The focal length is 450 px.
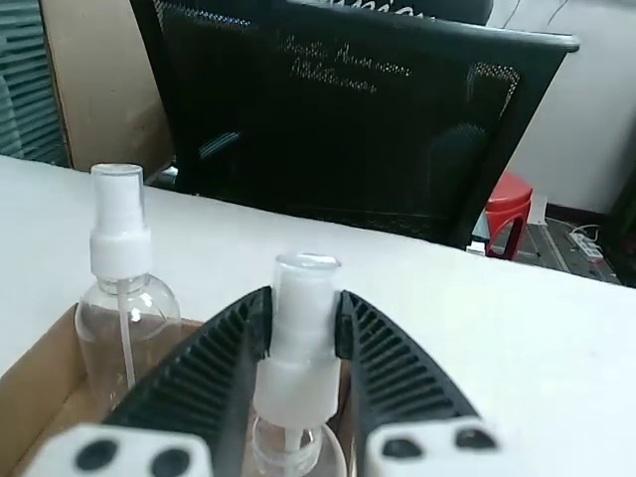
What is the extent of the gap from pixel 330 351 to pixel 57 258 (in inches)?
12.27

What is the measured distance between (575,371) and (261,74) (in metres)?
0.415

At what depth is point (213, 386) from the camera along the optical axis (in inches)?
3.69

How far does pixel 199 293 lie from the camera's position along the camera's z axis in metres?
0.341

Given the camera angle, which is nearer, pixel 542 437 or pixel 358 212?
pixel 542 437

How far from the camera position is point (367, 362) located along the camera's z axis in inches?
4.04

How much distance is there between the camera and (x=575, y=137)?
1987mm

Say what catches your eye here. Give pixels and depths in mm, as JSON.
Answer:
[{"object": "black chair", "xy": [348, 110], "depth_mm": 509}]

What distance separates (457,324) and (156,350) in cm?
23.1

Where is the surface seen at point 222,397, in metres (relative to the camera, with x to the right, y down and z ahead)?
(-0.021, 0.032, 0.091)

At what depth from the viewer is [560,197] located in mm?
2138

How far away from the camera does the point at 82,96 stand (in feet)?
3.271

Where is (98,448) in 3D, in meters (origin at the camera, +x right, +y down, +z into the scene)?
(-0.036, 0.033, 0.071)

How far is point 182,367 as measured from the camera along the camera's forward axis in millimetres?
98

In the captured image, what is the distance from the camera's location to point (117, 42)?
1.052 m

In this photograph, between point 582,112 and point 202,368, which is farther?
point 582,112

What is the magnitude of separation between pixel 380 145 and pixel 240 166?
0.622 ft

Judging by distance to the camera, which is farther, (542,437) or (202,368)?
(542,437)
